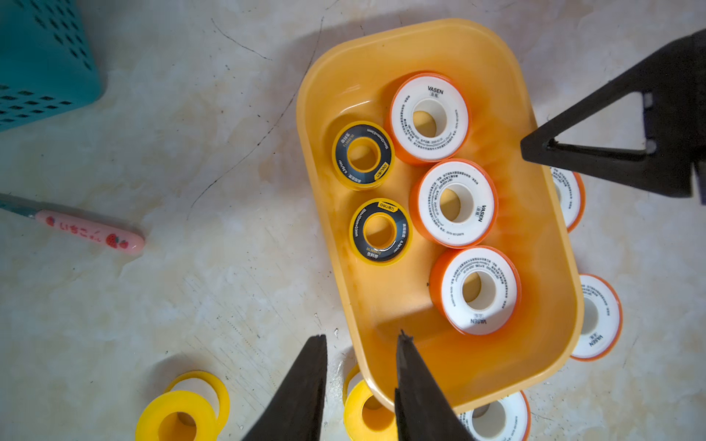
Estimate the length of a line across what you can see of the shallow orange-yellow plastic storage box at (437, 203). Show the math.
True size ~ 24.3 cm
Edge pixels: (391, 30), (490, 401)
Size in the image = sqrt((490 - 391)**2 + (401 - 30)**2) = 384 px
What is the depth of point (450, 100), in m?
0.208
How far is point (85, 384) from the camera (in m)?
0.201
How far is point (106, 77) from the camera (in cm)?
21.0
